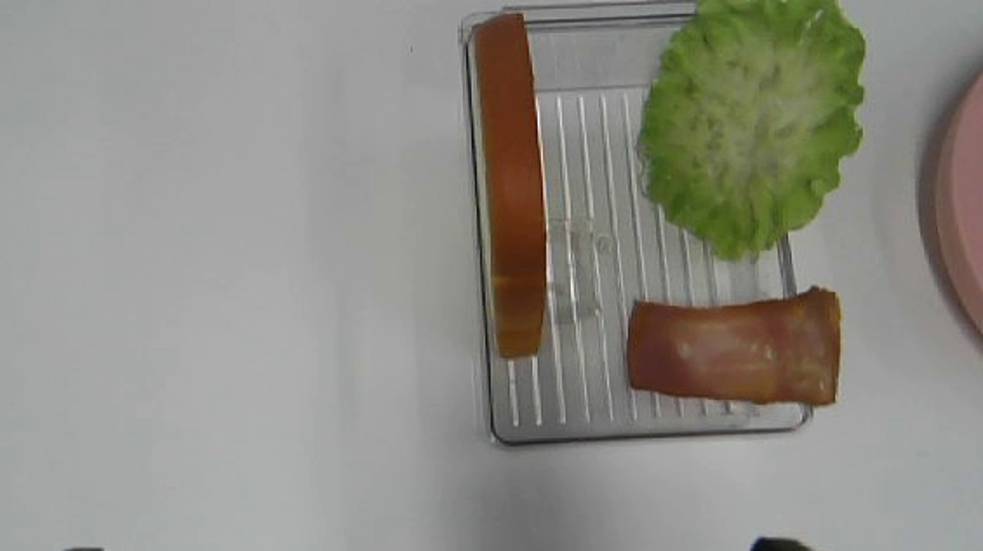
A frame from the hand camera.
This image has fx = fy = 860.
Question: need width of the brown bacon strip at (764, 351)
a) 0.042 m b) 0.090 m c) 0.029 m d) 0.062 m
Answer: a

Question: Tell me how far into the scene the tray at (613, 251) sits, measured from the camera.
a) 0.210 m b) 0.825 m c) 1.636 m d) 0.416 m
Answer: d

